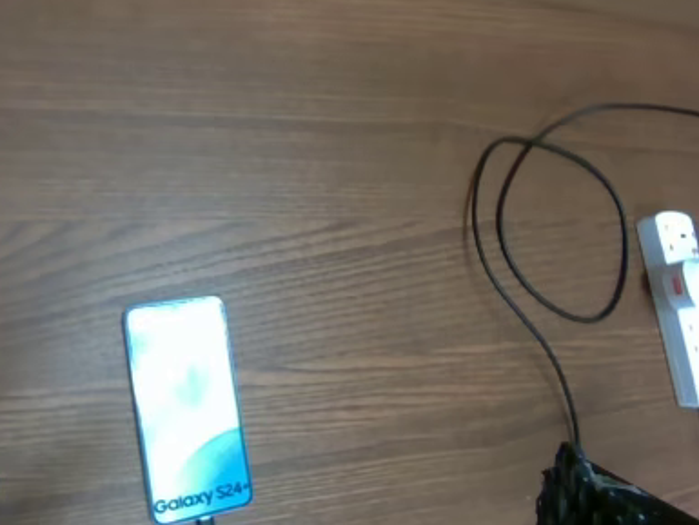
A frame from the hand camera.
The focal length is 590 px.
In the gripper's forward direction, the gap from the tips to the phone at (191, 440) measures 26.4 cm.
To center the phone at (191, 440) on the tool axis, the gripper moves 5.9 cm left and 22.6 cm down.
